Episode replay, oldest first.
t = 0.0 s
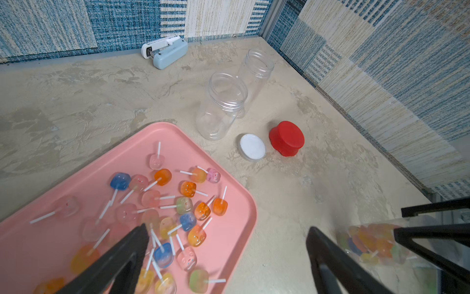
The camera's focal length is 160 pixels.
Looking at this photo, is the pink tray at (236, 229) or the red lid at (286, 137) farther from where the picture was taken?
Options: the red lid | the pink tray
the red lid
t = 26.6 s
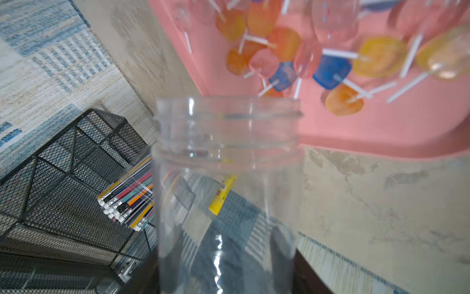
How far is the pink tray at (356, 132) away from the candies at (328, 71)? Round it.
2 inches
